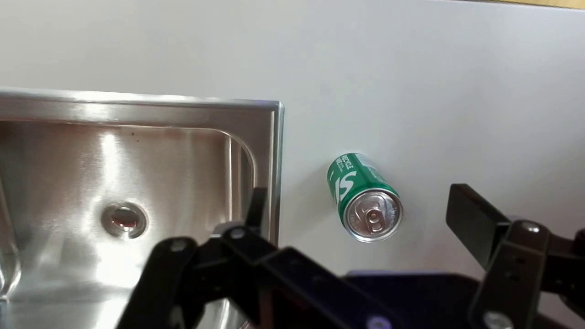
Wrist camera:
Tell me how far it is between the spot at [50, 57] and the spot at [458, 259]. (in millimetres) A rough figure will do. 544 millimeters
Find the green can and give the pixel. [363, 194]
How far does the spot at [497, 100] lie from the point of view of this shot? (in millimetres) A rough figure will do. 385 millimeters
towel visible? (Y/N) N
